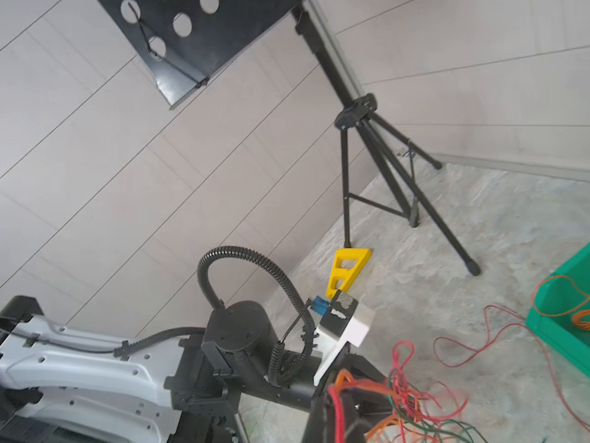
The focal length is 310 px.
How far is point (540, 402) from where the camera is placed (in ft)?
1.11

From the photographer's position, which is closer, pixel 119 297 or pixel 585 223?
pixel 585 223

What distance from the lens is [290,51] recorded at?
79.8 cm

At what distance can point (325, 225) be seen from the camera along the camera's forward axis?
37.90 inches

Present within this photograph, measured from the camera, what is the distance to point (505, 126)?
0.58 meters

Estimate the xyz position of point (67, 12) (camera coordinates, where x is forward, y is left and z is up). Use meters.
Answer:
(0.628, 0.409, 0.354)

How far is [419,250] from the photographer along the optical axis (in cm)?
60.9

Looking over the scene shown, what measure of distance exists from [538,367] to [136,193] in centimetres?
80.8

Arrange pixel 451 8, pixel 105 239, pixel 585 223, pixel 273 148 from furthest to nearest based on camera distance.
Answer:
pixel 273 148
pixel 105 239
pixel 451 8
pixel 585 223

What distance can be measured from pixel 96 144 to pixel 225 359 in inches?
22.13

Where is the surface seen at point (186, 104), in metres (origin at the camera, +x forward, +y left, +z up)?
(0.743, 0.240, 0.245)

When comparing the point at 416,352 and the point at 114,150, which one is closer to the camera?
the point at 416,352

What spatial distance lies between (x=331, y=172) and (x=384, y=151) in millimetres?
424

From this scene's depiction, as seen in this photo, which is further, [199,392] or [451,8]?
[451,8]

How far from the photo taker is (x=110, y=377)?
1.173 feet

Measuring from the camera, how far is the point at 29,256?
0.69 m

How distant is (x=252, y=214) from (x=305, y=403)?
58.2 centimetres

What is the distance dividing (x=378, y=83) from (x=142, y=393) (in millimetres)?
781

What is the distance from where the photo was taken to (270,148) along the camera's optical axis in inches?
33.11

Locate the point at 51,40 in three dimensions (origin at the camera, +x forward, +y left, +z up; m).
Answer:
(0.628, 0.436, 0.307)

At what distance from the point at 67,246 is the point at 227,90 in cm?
47.1

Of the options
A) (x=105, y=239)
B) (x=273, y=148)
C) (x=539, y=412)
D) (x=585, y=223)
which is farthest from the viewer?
(x=273, y=148)

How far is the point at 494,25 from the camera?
467 millimetres
